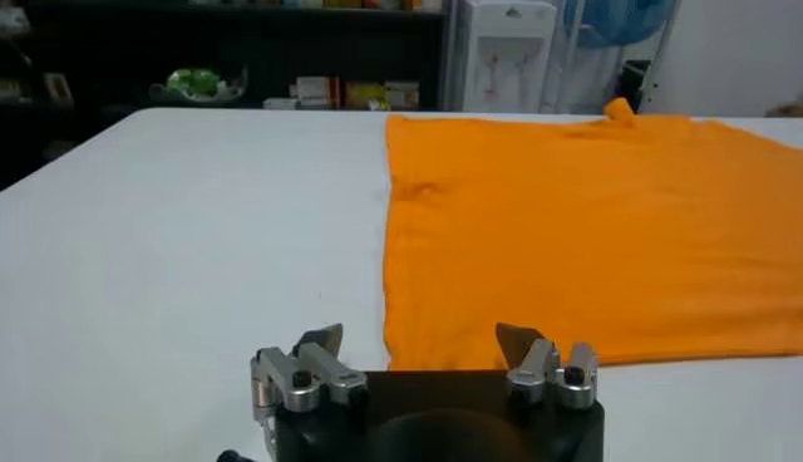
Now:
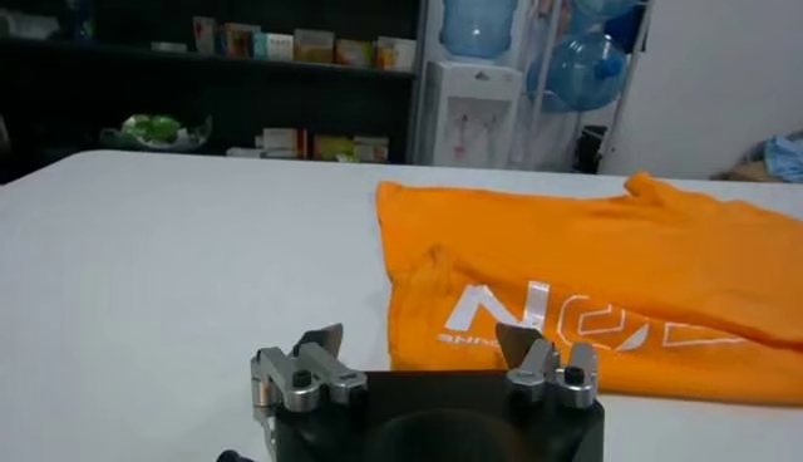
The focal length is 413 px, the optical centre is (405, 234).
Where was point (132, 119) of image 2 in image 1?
[176, 74]
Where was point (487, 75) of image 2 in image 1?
[519, 12]
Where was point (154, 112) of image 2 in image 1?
[198, 66]
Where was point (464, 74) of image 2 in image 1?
[495, 12]
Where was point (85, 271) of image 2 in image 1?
[156, 208]
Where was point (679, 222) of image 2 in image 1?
[676, 160]
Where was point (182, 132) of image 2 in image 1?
[221, 84]
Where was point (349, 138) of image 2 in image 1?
[380, 84]
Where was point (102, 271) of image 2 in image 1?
[168, 208]
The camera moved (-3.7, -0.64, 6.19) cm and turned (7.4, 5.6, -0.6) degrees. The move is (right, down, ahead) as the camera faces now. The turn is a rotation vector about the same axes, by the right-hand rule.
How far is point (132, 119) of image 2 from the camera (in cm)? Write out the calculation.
In image 1: (176, 74)
Lens distortion: small
Without the rotation = (176, 74) rotated by (-7.4, -5.6, 0.6) degrees = (133, 123)
Disparity in y = 123 - 119 = 4 px, too small to triangulate
Depth by eye ≈ 150.2 cm
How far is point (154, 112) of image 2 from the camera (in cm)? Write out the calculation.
In image 1: (198, 66)
Lens distortion: small
Without the rotation = (198, 66) rotated by (-7.4, -5.6, 0.6) degrees = (157, 116)
Disparity in y = 116 - 112 = 4 px, too small to triangulate
Depth by eye ≈ 169.8 cm
